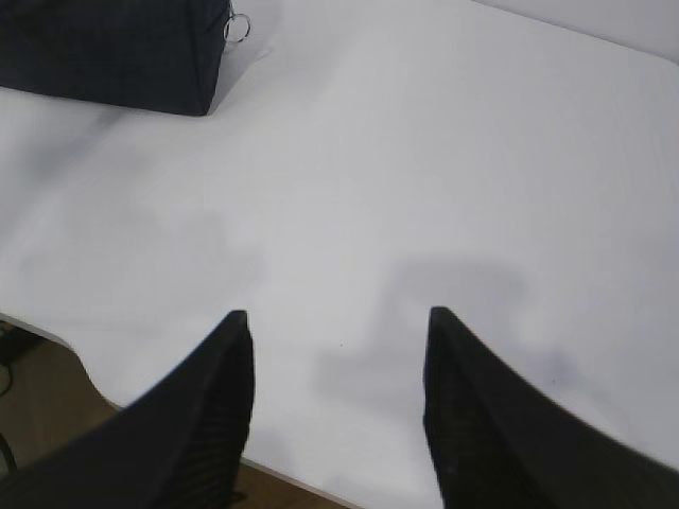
Prompt: is the lunch bag at (107, 48) more distant from the lens than point (259, 467)
(1) No
(2) Yes
Response: 2

Prompt: Does point (483, 423) or the brownish floor at (42, 403) sit farther from the camera?
(1) point (483, 423)
(2) the brownish floor at (42, 403)
Response: 2

Prompt: How far would I have to move to get from the brownish floor at (42, 403) to point (262, 302) in a straight line?
(1) 46.4 inches
(2) 32.5 inches
Response: 2

Prompt: What's the camera depth reading for point (205, 294)?
(1) 7.9 inches
(2) 4.3 inches
(3) 14.6 inches
(4) 2.3 inches
Response: 3

Prompt: Find which of point (555, 421) and point (262, 302) lies farther from the camera.
(1) point (262, 302)
(2) point (555, 421)
Response: 1

